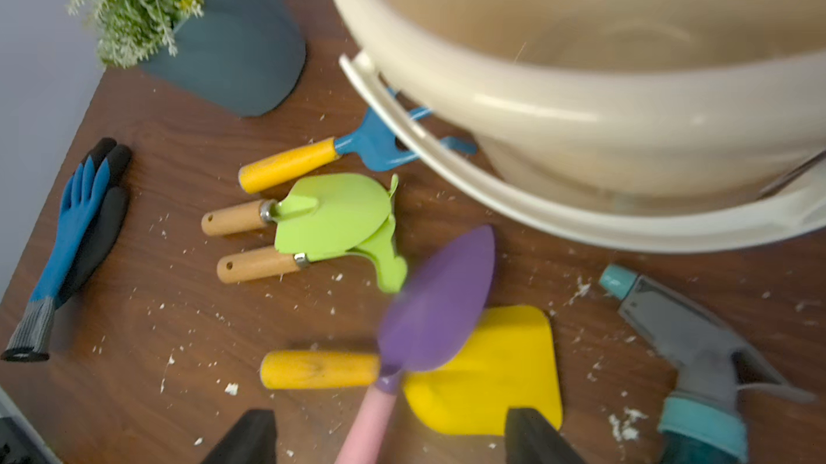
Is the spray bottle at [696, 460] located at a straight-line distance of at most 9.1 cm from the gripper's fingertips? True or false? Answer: false
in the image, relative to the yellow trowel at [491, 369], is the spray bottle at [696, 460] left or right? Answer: right
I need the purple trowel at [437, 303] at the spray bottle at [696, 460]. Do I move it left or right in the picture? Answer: right
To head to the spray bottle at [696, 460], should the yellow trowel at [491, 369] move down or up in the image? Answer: down
